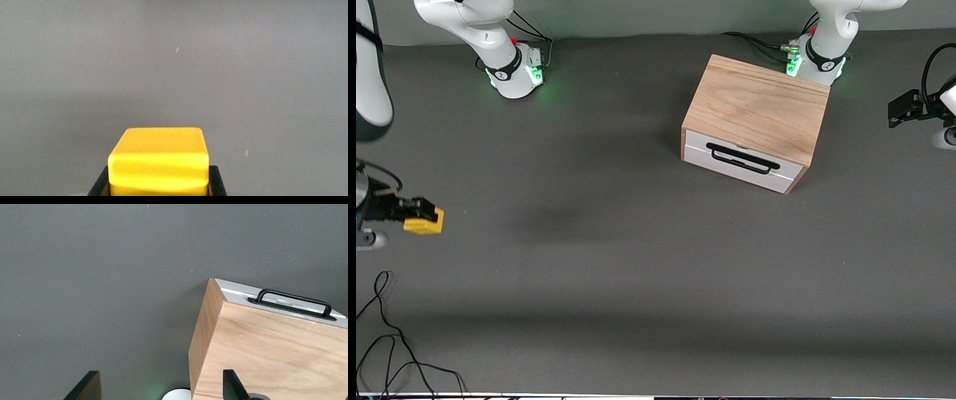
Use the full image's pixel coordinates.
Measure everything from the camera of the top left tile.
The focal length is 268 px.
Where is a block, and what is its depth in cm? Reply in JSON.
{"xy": [158, 187], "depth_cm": 12.8}
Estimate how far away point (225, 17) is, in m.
0.460
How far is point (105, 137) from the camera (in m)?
0.510
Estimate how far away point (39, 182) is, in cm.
53.3
